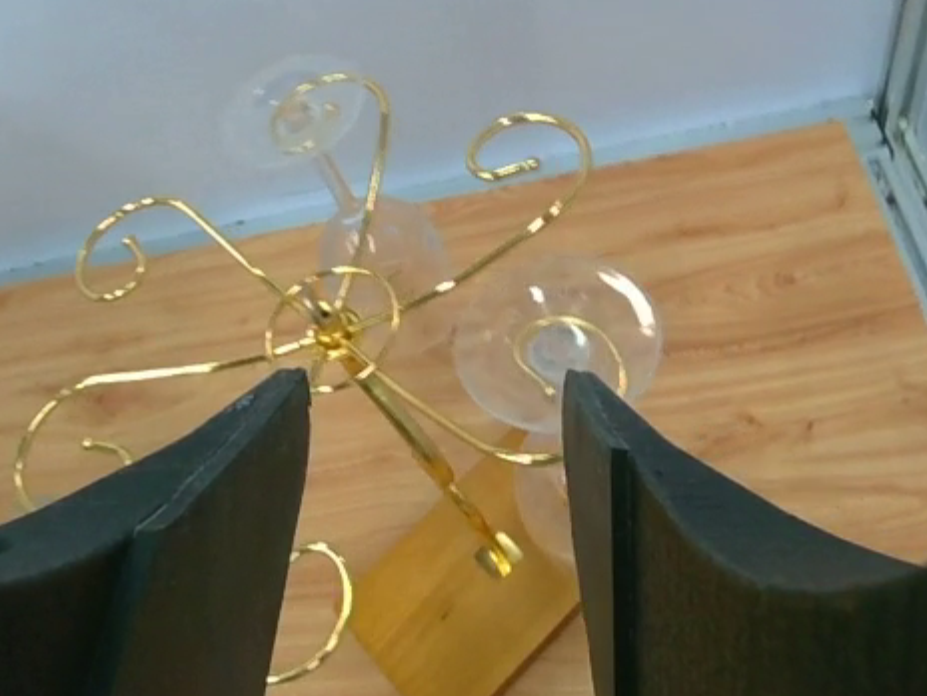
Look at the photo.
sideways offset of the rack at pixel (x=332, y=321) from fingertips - Left: 4.7 cm.
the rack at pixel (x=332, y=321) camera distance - 33.7 cm.
